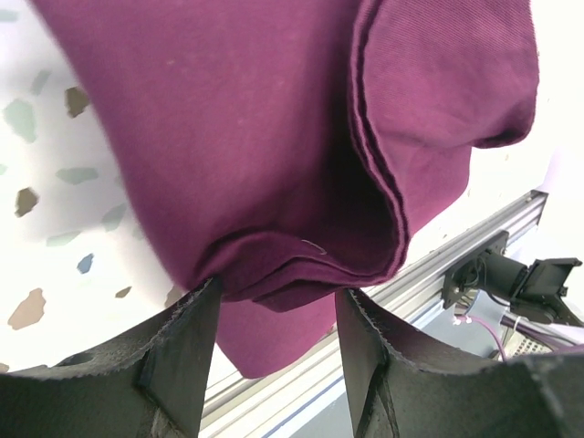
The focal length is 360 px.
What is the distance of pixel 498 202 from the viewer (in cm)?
56.1

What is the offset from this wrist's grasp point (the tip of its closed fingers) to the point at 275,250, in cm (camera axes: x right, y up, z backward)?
(-0.1, 1.3, 0.0)

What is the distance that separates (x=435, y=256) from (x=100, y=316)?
15.76 inches

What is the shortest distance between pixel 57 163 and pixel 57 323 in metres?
0.082

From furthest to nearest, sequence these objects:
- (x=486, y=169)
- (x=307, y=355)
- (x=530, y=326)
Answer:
(x=530, y=326) → (x=486, y=169) → (x=307, y=355)

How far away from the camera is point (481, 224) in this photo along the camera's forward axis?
1.771ft

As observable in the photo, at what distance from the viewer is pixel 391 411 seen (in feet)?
0.221

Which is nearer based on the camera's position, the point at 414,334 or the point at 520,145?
the point at 414,334

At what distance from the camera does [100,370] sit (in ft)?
0.198

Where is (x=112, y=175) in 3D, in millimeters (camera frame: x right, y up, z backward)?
(-91, 23, -173)

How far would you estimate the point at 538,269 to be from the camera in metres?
0.500

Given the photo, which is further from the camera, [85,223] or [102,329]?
[102,329]

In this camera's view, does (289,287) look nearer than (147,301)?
Yes

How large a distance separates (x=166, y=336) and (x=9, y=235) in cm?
11.8

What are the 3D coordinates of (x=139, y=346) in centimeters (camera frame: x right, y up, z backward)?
(-3.6, -2.8, -7.9)

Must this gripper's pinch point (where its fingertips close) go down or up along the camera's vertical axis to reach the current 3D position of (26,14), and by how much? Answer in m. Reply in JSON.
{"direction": "up", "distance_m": 0.103}

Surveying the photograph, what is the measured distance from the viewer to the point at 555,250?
2.442 ft

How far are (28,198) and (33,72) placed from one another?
52 millimetres

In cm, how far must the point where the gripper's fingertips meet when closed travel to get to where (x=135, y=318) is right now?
11.0

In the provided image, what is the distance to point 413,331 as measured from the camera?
0.089 metres

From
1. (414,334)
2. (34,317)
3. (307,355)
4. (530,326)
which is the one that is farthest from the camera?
(530,326)

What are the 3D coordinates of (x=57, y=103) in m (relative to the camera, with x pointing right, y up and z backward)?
(-0.102, 0.050, -0.148)

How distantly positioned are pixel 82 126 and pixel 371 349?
0.505ft

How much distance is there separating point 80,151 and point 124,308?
91 millimetres

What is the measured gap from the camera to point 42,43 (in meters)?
0.139

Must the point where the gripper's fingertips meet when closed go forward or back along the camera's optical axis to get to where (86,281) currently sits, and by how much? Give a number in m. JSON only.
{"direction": "forward", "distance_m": 0.033}

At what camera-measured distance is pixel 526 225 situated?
0.708 m
